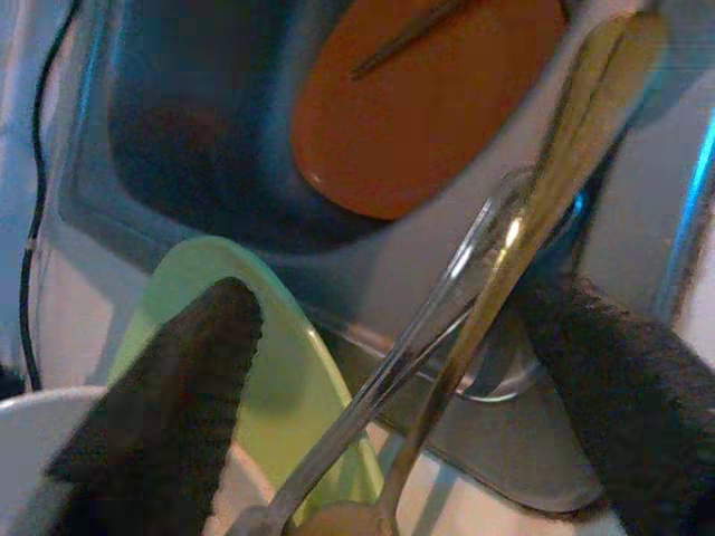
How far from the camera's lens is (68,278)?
337 millimetres

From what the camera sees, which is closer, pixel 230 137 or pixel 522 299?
pixel 522 299

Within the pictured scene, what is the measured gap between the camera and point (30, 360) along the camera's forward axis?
0.371m

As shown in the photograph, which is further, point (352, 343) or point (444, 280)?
point (352, 343)

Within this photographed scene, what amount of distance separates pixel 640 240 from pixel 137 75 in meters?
0.365

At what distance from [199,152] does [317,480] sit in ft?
1.012

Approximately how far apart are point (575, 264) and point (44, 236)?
0.412 m

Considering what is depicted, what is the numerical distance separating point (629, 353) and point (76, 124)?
1.297 ft

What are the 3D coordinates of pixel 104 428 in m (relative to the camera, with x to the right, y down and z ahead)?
(-0.034, 0.021, 0.061)

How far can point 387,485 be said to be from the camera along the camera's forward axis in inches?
4.63

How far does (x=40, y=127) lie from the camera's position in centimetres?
38.3

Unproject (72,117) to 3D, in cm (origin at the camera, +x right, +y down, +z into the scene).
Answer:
(-22.2, -11.8, 35.0)

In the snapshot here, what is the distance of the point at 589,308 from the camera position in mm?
81

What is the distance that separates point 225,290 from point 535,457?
82 mm

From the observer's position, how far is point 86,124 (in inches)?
13.08

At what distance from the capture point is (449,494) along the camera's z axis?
0.404 ft

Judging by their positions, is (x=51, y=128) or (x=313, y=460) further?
(x=51, y=128)

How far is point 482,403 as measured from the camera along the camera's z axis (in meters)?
0.118

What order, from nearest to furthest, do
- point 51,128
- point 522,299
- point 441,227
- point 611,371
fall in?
point 611,371
point 522,299
point 441,227
point 51,128

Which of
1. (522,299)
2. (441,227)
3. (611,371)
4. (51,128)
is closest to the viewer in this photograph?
(611,371)

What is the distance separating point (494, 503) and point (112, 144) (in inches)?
12.88

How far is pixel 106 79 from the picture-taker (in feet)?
1.086

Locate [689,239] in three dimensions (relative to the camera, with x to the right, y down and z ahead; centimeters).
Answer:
(6.8, -0.6, 9.3)
